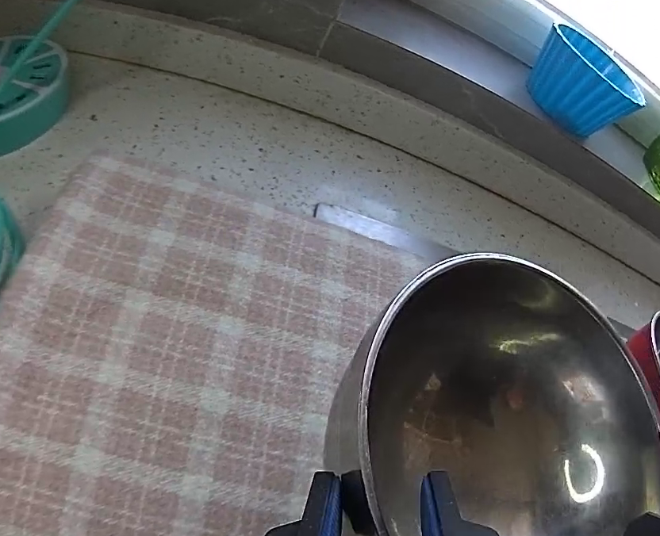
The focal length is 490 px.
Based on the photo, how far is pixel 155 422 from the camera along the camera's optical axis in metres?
0.192

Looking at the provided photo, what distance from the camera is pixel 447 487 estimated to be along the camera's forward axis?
102mm

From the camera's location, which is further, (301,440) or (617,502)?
(301,440)

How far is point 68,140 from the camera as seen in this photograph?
0.299 m

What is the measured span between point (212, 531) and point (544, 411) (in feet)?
0.472

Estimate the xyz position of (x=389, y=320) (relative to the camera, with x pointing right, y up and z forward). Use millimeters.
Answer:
(16, -14, 130)

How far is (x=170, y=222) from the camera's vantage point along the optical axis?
253 mm

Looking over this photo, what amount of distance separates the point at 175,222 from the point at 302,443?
0.438 feet

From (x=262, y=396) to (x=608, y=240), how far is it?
41.6 cm

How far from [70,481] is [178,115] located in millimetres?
269

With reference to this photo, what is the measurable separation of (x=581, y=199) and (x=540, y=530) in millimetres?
363

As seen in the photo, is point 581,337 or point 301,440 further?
point 301,440

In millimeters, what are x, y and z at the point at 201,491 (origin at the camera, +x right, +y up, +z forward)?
(-56, -90, 183)

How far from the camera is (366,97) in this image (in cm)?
37.8

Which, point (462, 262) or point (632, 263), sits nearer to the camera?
point (462, 262)

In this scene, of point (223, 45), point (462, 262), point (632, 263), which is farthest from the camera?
point (632, 263)

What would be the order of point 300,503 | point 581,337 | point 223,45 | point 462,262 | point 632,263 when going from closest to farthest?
point 462,262 < point 581,337 < point 300,503 < point 223,45 < point 632,263

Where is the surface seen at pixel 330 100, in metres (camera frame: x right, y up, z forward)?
(-0.002, 0.138, 0.384)

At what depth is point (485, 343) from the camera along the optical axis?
0.167m

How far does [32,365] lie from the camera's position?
0.598 feet

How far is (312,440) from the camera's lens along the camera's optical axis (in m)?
0.213

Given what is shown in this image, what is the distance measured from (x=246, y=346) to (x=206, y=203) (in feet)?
0.294

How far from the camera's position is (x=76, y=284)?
0.211 m
